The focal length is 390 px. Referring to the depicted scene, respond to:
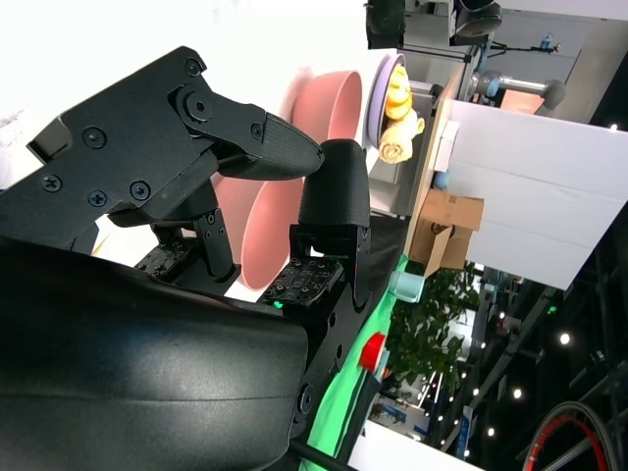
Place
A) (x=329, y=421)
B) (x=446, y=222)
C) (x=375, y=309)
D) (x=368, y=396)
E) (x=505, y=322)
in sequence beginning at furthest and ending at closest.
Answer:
(x=505, y=322) → (x=446, y=222) → (x=368, y=396) → (x=375, y=309) → (x=329, y=421)

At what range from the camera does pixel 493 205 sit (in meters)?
2.170

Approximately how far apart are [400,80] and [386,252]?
0.499 metres

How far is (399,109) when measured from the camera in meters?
0.751

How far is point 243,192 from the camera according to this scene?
315mm

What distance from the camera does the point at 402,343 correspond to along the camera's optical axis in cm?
377.1

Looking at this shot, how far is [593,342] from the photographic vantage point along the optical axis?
406.2cm

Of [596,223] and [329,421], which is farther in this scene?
[596,223]

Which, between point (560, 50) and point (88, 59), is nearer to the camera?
point (88, 59)

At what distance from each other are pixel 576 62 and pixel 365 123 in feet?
11.795

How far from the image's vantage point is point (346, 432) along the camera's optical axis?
1264 mm

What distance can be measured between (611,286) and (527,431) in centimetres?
216.4

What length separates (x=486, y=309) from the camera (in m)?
4.883

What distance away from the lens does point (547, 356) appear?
4598 millimetres

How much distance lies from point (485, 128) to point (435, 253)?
68.5 centimetres

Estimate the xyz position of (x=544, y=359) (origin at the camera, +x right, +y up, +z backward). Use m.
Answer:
(2.731, -1.461, -4.598)

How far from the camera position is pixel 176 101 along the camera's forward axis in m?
0.080

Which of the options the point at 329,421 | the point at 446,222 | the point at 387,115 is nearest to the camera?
the point at 387,115

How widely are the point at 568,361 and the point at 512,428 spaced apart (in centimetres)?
112.2

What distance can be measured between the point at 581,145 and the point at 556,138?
11.9 cm

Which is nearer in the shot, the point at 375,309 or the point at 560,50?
the point at 375,309

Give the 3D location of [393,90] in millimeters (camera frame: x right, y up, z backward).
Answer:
(146, 277, -726)

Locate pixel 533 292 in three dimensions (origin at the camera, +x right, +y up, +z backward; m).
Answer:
(2.624, -0.665, -4.651)
